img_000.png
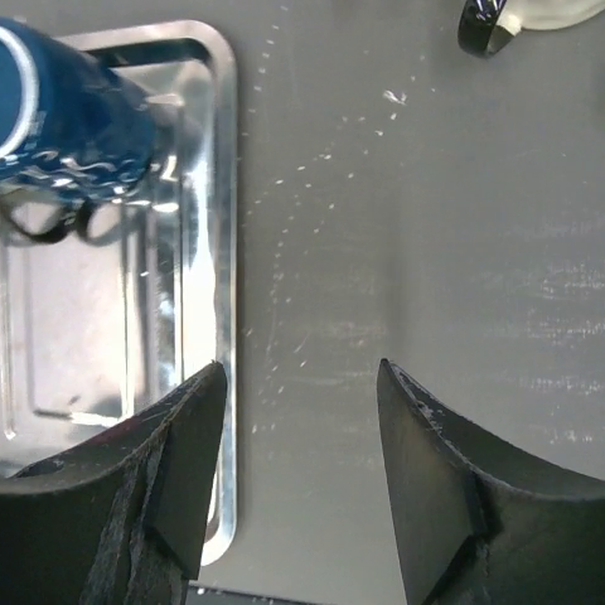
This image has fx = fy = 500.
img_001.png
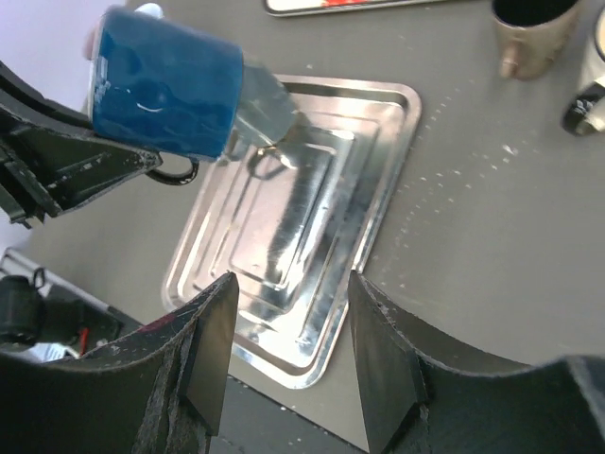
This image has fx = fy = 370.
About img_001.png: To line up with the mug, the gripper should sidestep right.
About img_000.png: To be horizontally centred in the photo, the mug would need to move right.
